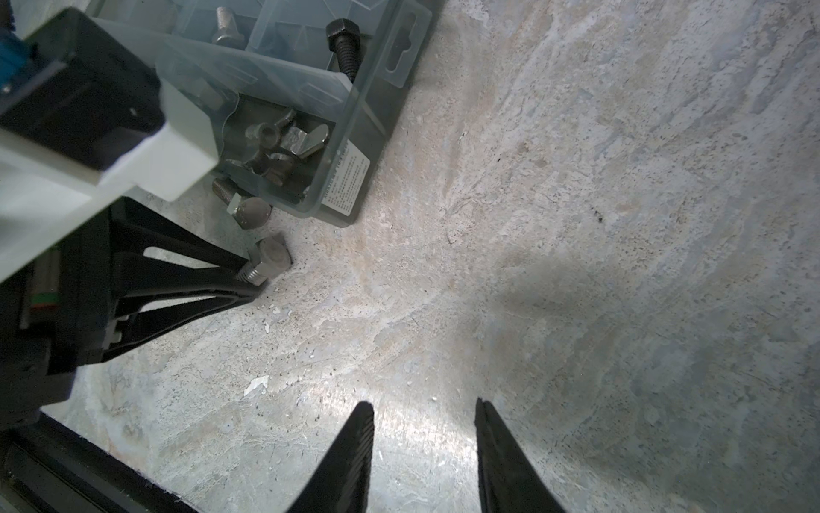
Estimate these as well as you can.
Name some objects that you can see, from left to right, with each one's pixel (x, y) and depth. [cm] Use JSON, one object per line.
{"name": "black hex bolt", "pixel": [343, 35], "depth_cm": 19.2}
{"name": "clear plastic organizer box", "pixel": [392, 49], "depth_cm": 15.0}

